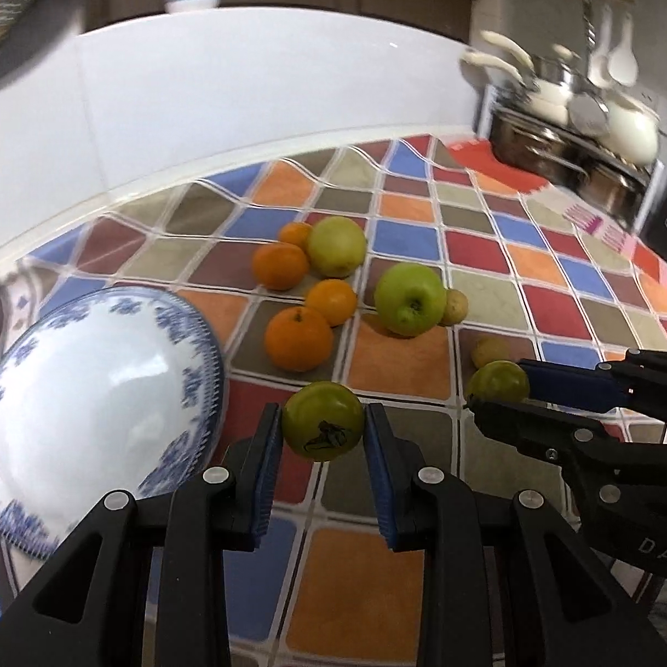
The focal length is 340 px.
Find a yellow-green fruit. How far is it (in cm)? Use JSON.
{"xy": [336, 245], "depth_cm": 25.2}
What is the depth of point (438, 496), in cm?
7.0
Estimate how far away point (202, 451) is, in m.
0.157
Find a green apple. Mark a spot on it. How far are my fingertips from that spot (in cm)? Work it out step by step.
Where the fingertips would meet: pixel (321, 415), depth ≈ 13.1 cm
Green apple: pixel (409, 299), depth ≈ 20.9 cm
Forward = object depth − fingertip depth = 20.9 − 13.1 = 7.8 cm
Right of the fingertips ≈ 5.6 cm
Down from the fingertips ≈ -5.2 cm
Total distance = √(forward² + right² + down²) = √(7.8² + 5.6² + (-5.2)²) = 10.9 cm
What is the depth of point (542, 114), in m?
0.464
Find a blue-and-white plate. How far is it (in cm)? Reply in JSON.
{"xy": [96, 409], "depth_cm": 18.0}
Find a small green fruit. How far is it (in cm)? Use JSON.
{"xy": [323, 431], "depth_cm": 11.1}
